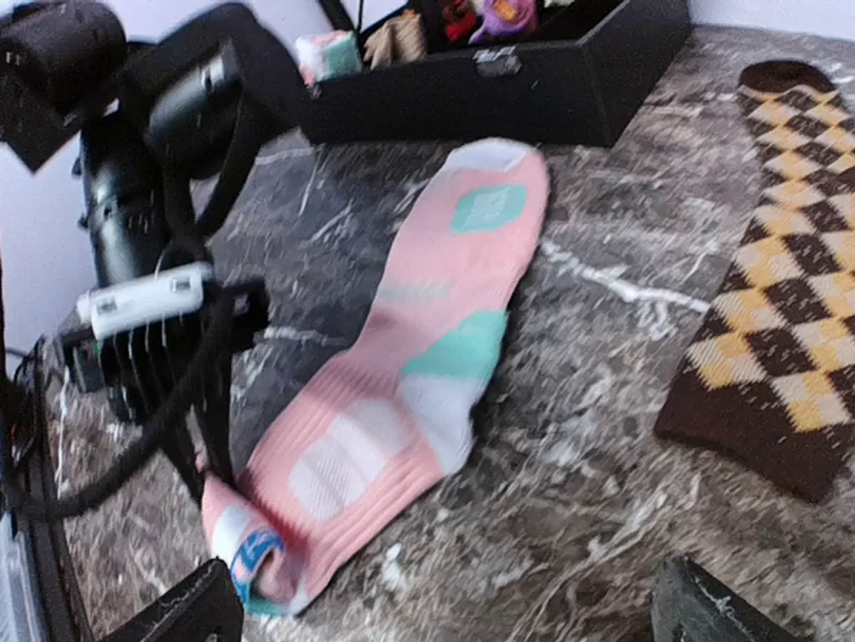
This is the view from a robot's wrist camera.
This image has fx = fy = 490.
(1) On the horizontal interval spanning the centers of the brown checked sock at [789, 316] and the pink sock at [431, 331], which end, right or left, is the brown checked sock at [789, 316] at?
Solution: Right
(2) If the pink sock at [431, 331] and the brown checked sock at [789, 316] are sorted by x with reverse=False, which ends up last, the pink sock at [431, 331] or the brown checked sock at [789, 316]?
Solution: The brown checked sock
